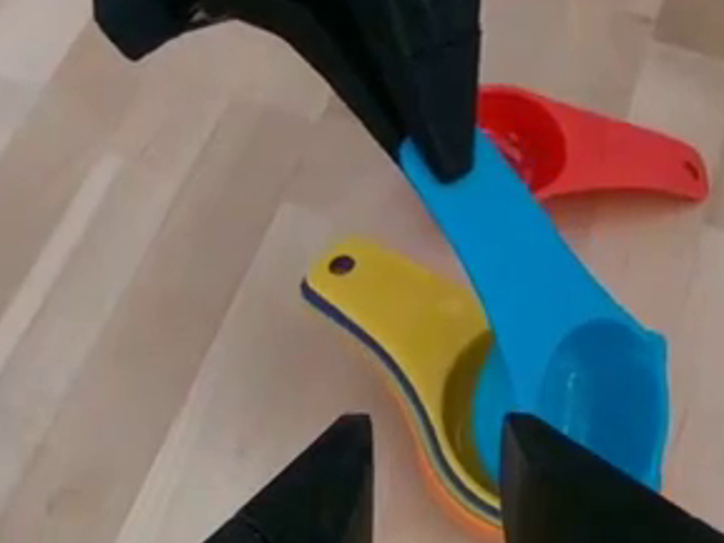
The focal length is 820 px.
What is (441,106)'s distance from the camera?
0.21 m

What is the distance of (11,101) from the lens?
415 mm

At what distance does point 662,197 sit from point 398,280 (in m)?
0.16

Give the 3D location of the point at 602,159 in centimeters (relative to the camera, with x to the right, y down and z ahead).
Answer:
(10.6, -4.9, 36.4)

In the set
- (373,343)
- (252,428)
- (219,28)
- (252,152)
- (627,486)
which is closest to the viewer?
(627,486)

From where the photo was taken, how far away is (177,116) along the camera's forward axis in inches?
16.10

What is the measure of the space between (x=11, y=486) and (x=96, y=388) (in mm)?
51

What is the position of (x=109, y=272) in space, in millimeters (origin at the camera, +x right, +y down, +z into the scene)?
(-115, 1, 371)

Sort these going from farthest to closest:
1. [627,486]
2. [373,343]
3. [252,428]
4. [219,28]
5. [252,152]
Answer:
[219,28] → [252,152] → [252,428] → [373,343] → [627,486]

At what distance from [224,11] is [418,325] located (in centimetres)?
12.3

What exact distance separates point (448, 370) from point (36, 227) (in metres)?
0.22

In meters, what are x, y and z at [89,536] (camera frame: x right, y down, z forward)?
(-0.108, 0.105, 0.318)

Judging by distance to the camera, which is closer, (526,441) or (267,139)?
(526,441)

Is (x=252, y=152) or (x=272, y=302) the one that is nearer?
(x=272, y=302)

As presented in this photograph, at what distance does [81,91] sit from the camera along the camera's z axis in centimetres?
41.7

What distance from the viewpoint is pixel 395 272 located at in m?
0.30

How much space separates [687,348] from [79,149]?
0.30m

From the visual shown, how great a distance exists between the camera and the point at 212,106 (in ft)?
1.35

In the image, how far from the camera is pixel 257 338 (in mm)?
355

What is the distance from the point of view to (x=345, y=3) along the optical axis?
216 mm

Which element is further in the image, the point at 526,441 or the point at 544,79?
the point at 544,79

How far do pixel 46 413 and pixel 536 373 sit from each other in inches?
8.68

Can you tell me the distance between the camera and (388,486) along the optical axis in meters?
0.33
